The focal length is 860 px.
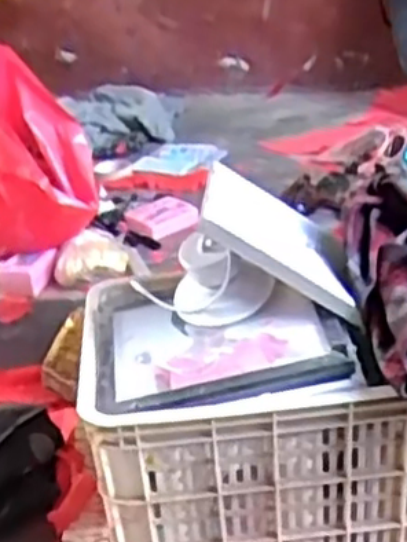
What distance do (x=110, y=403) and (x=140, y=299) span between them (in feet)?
0.764

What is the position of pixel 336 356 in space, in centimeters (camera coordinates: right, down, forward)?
(14.4, 9.3, 93.3)

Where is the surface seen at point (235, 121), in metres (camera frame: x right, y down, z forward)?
(0.090, -0.410, 2.512)

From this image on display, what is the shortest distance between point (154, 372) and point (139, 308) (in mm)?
139

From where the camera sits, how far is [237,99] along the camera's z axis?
8.798ft

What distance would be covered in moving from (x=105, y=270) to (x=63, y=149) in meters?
0.235

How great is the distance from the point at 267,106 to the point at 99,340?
1.623 metres

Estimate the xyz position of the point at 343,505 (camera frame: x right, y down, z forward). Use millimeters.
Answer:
(166, 277, 995)

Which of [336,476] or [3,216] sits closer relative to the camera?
[336,476]

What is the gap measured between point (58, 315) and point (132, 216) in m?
0.337

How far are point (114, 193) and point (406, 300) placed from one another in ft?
3.520

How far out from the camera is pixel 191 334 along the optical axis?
105.5cm

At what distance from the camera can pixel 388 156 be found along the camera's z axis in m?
1.827

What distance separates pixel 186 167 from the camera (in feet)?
7.000

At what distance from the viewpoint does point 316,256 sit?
3.432 feet

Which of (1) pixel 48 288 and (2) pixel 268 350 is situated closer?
(2) pixel 268 350

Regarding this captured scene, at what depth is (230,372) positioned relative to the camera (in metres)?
0.974

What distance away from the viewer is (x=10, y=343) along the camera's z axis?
5.073 ft

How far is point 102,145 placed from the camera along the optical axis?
229.4 centimetres

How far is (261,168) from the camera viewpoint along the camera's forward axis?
79.86 inches
